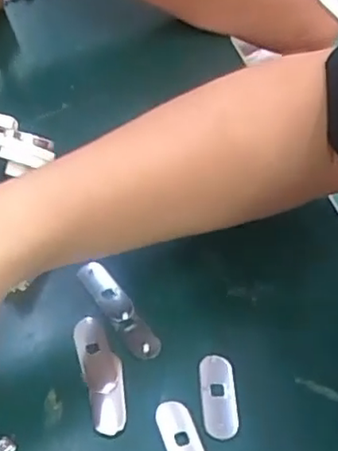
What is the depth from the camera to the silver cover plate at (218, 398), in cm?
35.4
